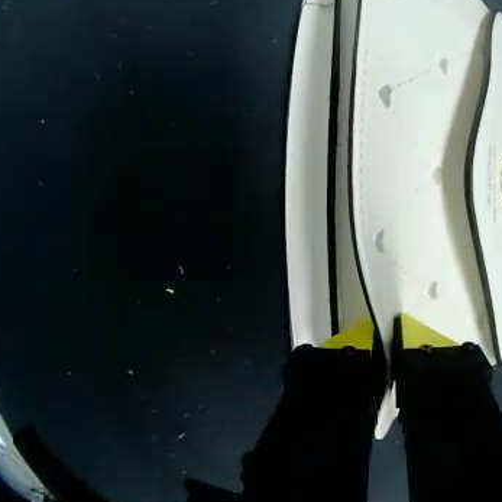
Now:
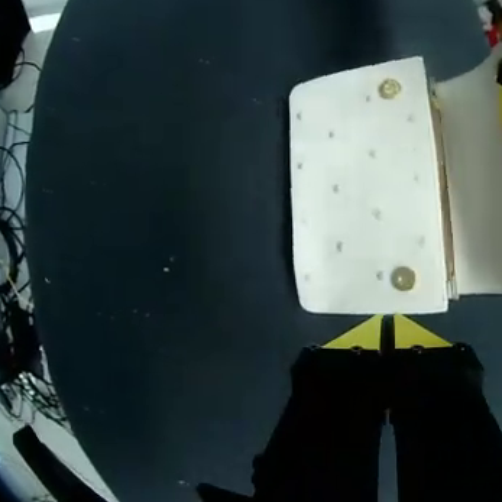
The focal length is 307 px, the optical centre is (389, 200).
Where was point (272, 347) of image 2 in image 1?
hidden
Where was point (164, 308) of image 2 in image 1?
[171, 364]
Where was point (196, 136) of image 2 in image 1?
[241, 35]
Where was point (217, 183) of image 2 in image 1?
[278, 120]
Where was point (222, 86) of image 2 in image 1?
out of view
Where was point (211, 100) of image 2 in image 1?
out of view
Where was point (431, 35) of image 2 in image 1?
out of view
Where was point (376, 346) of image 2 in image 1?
on the gripper
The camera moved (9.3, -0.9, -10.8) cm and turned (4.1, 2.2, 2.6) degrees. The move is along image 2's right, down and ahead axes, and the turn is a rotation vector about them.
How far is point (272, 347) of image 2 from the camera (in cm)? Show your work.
In image 1: hidden, so can't triangulate
Depth ≈ 24.7 cm
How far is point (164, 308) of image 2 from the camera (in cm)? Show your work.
In image 1: (171, 364)
Lens distortion: too large to triangulate
Depth ≈ 19.2 cm
